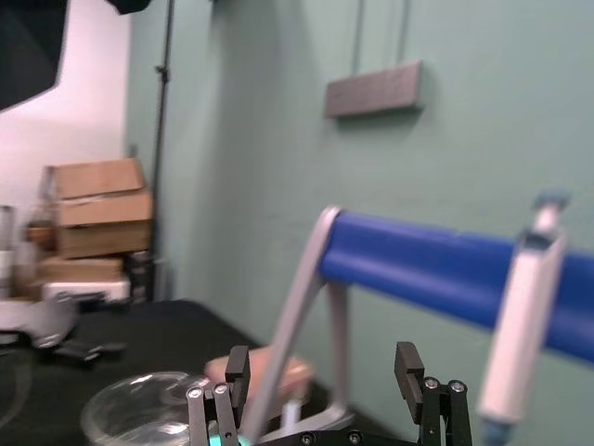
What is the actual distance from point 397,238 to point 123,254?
5.902ft

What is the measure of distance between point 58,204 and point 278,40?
1.22 m

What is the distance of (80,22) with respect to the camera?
2.23 m

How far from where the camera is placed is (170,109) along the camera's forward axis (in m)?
1.82

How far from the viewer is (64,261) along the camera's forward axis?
1651mm

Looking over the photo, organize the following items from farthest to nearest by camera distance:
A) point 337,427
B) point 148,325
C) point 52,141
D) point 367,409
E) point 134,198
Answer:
1. point 52,141
2. point 134,198
3. point 367,409
4. point 148,325
5. point 337,427

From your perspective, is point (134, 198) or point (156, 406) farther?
point (134, 198)

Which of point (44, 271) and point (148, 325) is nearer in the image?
point (148, 325)

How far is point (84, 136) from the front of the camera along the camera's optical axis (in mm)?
2349

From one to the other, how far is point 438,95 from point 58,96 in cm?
237.8

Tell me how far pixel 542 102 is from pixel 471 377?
0.50 metres

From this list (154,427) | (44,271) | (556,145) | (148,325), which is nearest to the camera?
(154,427)

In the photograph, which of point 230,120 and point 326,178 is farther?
point 230,120

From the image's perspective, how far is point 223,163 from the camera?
4.610ft

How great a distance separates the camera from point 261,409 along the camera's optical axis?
369 mm

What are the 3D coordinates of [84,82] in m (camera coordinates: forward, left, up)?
(2.297, 1.369, 0.931)

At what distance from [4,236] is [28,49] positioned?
1583 mm

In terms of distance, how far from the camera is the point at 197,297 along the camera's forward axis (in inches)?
61.69

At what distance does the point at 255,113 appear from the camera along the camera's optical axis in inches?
48.76

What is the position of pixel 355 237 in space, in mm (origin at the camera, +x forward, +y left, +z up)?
(365, -54, -8)

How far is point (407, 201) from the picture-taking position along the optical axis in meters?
0.79

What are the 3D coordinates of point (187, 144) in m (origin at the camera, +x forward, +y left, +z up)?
(1.662, 0.518, 0.385)

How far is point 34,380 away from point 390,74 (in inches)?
31.99
